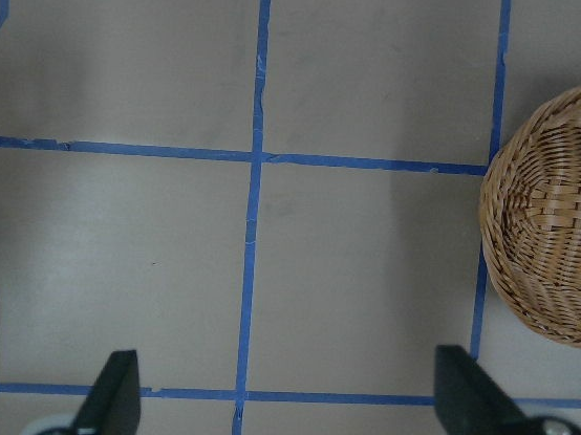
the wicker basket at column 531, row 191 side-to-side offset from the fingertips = right 26.4 cm
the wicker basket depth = 47.6 cm
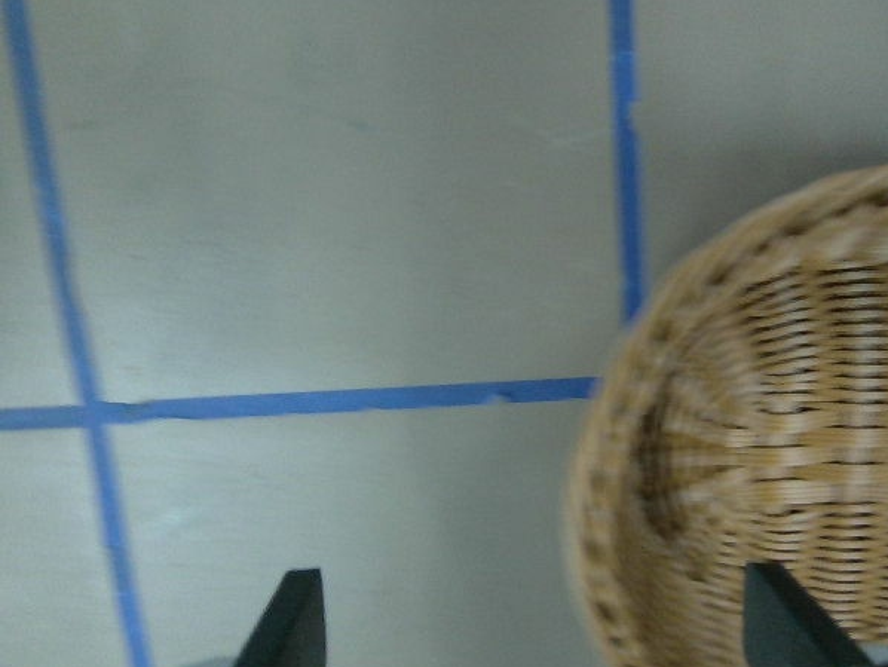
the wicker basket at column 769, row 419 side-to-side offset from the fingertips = right 10.9 cm
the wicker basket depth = 28.8 cm
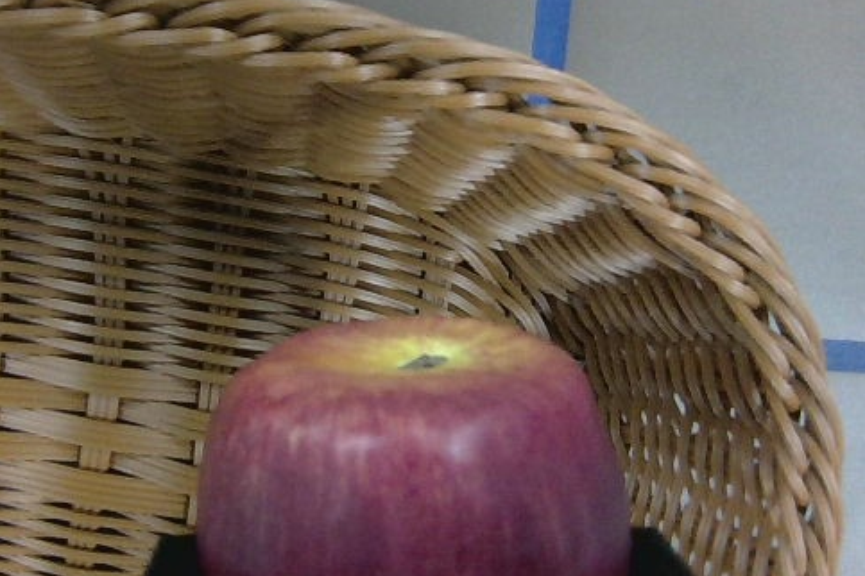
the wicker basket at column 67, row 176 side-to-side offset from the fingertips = left 8.6 cm
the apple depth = 12.4 cm
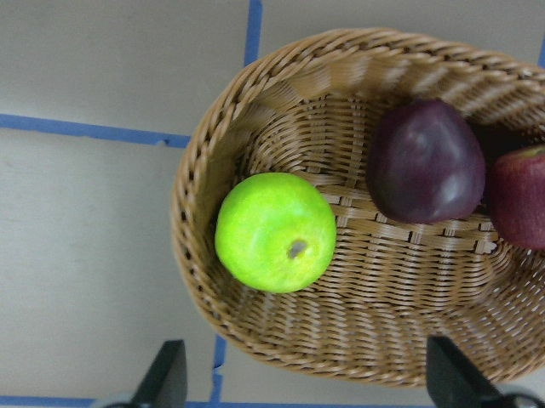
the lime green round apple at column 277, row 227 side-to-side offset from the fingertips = left 1.0 cm
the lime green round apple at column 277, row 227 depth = 24.7 cm
